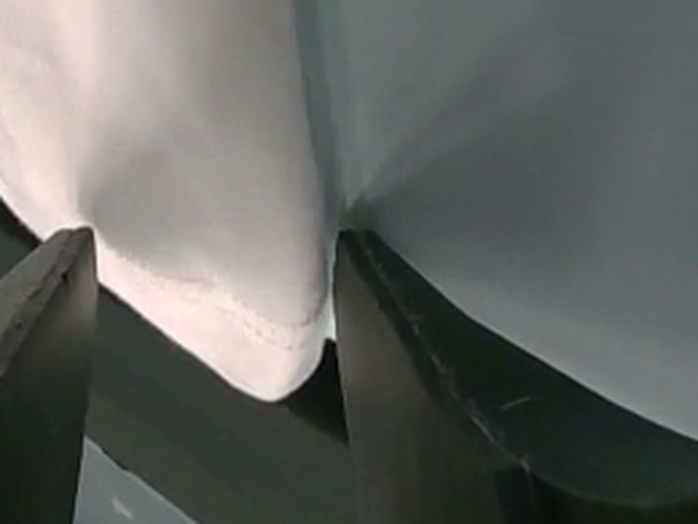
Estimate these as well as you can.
Is the spot at pixel column 497, row 200 nearer to the camera than the spot at pixel column 146, row 146, or the other way round?
The spot at pixel column 497, row 200
What's the camera's distance to the spot at pixel column 63, row 264?
Approx. 132mm
Quick one: depth of the spot at pixel column 565, row 272?
Approx. 136mm
Of the spot at pixel column 17, row 296 and the spot at pixel column 127, row 95, which is a longer way from the camera?
The spot at pixel column 127, row 95
The spot at pixel column 514, row 302 is less than 80mm from camera, true? (yes/no)
No
